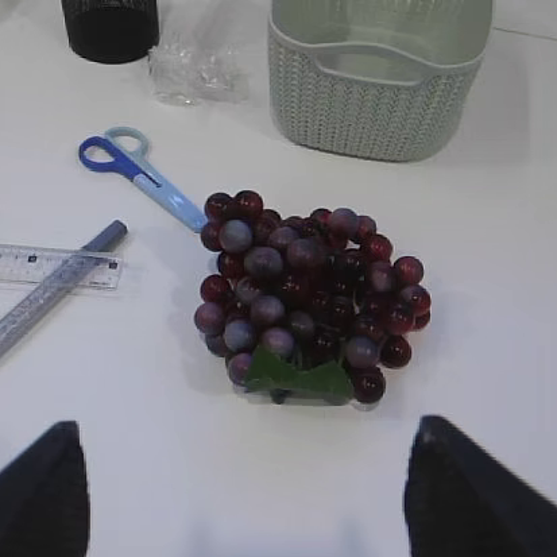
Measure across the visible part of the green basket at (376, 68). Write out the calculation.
Actual size ≈ 13.9 cm
Edge pixels: (270, 81), (472, 81)
Apparent size = 472 − 270 = 202 px
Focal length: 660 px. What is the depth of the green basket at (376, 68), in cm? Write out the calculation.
Distance = focal length × actual size ÷ apparent size = 660 × 13.9 ÷ 202 = 45.4 cm
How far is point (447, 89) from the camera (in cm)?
44.2
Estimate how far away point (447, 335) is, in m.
0.41
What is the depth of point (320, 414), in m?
0.37
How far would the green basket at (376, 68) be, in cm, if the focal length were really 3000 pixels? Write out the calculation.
Distance = focal length × actual size ÷ apparent size = 3000 × 13.9 ÷ 202 = 206.4 cm
